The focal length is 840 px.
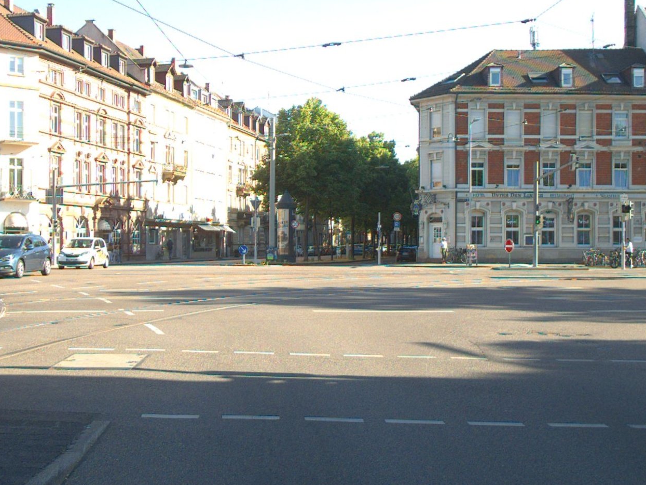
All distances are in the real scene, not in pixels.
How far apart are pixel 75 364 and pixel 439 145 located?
51.6 meters

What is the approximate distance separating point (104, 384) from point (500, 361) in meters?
4.90

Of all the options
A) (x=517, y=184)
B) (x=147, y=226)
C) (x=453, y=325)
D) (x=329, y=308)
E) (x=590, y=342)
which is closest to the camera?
(x=590, y=342)

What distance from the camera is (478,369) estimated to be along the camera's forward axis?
9.81 metres

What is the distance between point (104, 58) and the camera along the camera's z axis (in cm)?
7111

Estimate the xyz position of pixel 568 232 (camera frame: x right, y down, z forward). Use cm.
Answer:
(1694, -66, 5897)

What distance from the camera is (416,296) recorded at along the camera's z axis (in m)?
20.8

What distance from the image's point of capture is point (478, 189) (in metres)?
58.3

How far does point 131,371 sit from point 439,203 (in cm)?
5127

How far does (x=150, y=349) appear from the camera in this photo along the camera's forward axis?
34.9 ft

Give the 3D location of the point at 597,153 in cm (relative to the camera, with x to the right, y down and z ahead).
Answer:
(1901, -586, 5916)

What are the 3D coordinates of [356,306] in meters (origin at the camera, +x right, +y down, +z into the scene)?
(0.72, 1.30, 18.10)

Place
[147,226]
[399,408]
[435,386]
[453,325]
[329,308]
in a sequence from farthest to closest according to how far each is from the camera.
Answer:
[147,226] → [329,308] → [453,325] → [435,386] → [399,408]

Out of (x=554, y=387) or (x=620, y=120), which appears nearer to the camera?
(x=554, y=387)

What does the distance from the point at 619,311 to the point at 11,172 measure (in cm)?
4846

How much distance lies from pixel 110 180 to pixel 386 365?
6202cm

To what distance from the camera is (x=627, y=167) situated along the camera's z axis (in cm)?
5951

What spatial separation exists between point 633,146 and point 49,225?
41435mm

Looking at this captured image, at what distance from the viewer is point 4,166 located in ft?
184

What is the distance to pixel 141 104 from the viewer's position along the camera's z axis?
74747 millimetres

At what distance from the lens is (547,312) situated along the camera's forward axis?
57.0 feet

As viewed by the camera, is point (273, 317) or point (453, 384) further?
point (273, 317)
